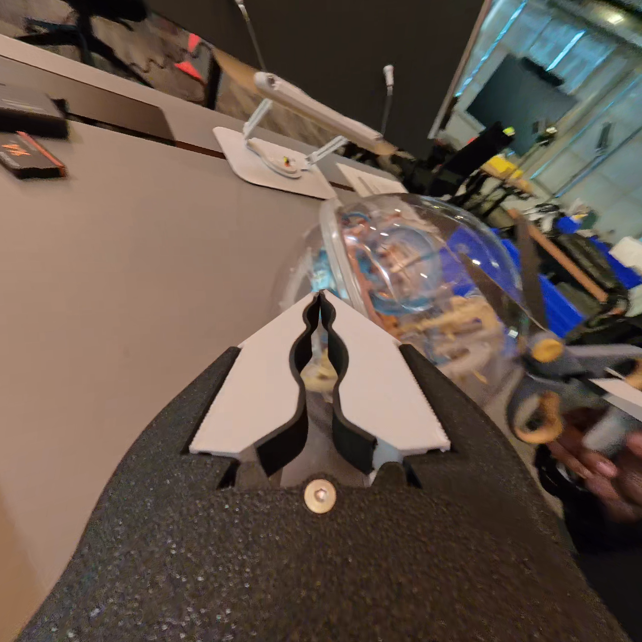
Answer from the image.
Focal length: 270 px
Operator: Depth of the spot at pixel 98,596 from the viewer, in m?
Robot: 0.040 m, roughly.
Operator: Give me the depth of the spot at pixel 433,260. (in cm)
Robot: I'd estimate 17.2 cm.
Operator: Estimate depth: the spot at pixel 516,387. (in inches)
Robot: Estimated at 8.1 in.
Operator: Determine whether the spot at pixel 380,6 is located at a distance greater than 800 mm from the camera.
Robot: No
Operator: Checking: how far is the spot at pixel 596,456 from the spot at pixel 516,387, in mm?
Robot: Estimated: 126 mm.
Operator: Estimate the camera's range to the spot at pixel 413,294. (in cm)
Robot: I'd say 16.4 cm.
